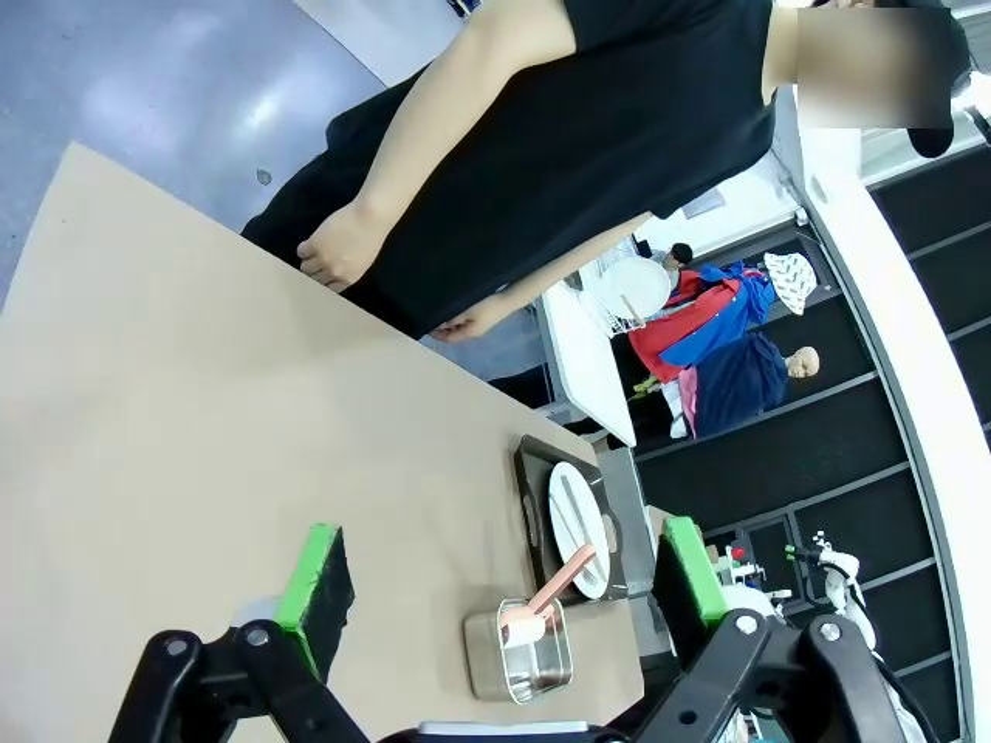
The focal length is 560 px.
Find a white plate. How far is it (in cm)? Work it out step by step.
Pixel: (576, 517)
Endpoints: (562, 462), (596, 598)
Span in the image = sqrt((596 - 562)^2 + (598 - 462)^2) = 140 px
Physical span ≈ 25.2 cm
Distance = focal length * physical span / span in the image = 560 * 25.2 / 140 = 100.8 cm
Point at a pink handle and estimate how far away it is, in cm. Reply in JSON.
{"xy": [562, 579], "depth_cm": 64.4}
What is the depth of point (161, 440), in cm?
36.8
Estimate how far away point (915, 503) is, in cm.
357.4
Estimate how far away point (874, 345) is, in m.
3.846
